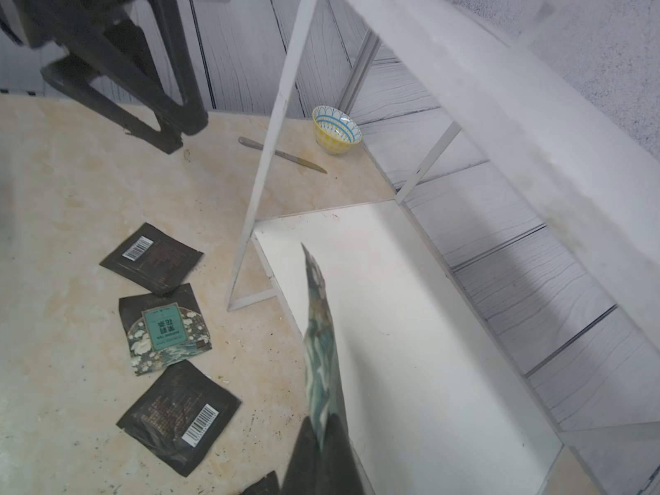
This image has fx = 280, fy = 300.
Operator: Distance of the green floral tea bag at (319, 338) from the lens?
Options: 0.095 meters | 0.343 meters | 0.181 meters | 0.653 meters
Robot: 0.095 meters
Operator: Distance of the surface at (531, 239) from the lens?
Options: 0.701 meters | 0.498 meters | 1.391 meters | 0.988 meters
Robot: 0.498 meters
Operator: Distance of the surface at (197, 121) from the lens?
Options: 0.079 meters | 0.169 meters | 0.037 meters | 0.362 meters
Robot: 0.169 meters
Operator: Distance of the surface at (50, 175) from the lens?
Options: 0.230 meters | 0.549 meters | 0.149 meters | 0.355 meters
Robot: 0.355 meters
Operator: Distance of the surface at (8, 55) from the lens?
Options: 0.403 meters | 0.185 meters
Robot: 0.403 meters
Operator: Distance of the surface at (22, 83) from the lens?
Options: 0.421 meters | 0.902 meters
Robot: 0.421 meters
